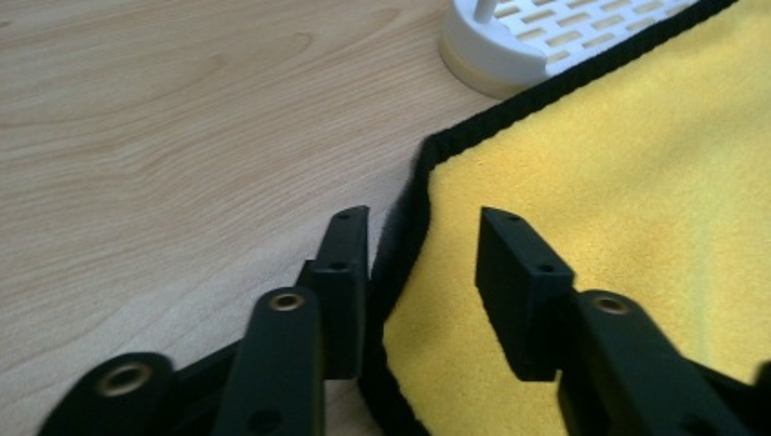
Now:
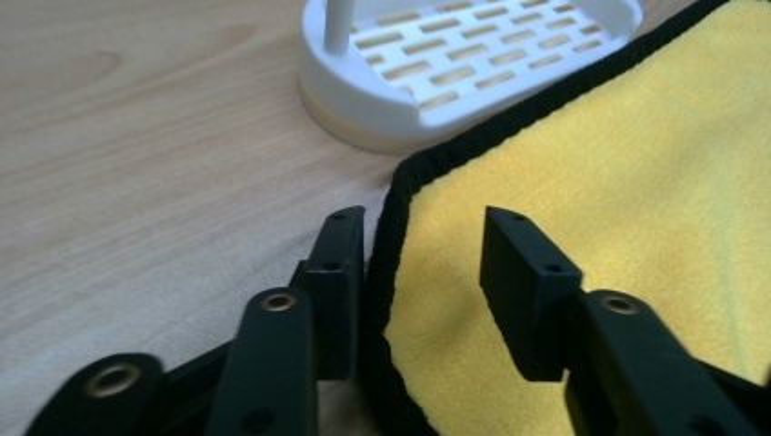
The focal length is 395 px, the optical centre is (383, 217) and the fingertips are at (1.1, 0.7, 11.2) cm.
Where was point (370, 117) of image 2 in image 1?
[507, 69]
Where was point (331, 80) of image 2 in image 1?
[480, 42]
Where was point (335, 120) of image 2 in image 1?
[475, 75]
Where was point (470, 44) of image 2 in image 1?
[574, 13]
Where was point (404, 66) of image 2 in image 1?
[524, 32]
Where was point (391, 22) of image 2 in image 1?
out of view
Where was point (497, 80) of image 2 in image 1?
[598, 42]
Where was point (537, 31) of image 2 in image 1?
out of view
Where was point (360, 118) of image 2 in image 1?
[499, 71]
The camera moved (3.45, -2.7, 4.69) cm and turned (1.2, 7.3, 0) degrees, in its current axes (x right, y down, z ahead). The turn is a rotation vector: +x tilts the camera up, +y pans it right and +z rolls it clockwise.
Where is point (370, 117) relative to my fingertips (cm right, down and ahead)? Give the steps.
Match in image 1: (507, 69)
Lens distortion: small
Without the rotation = (507, 69) rotated by (-1.2, -7.3, 0) degrees = (453, 83)
Shift in x = 453 - 370 = 83 px
Pixels from centre = 453 - 383 = 70 px
Depth = (focal length * move right - pixels from centre * move ahead) / shift = (395 * 3.45 - 70 * 4.69) / 83 = (1362.75 - 328.3) / 83 = 1034.45 / 83 = 12.5 cm
Right of the camera = (x - centre x) * depth / focal length = (370 - 383) * 12.5 / 395 = -0.4 cm
Down from the camera = (y - centre y) * depth / focal length = (117 - 217) * 12.5 / 395 = -3.2 cm
Offset = (right, down, depth) - fingertips = (-0.4, -3.2, 12.5) - (1.1, 0.7, 11.2) = (-1.5, -3.9, 1.3) cm
Between the fingers? no
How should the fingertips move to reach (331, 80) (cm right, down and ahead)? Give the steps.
Match in image 1: (480, 42)
Lens distortion: small
Without the rotation = (480, 42) rotated by (-1.2, -7.3, 0) degrees = (427, 56)
Shift in x = 427 - 331 = 96 px
Pixels from centre = 427 - 383 = 44 px
Depth = (focal length * move right - pixels from centre * move ahead) / shift = (395 * 3.45 - 44 * 4.69) / 96 = (1362.75 - 206.36) / 96 = 1156.39 / 96 = 12.0 cm
Right of the camera = (x - centre x) * depth / focal length = (331 - 383) * 12.0 / 395 = -1.6 cm
Down from the camera = (y - centre y) * depth / focal length = (80 - 217) * 12.0 / 395 = -4.2 cm
Offset = (right, down, depth) - fingertips = (-1.6, -4.2, 12.0) - (1.1, 0.7, 11.2) = (-2.7, -4.9, 0.8) cm
Between the fingers? no
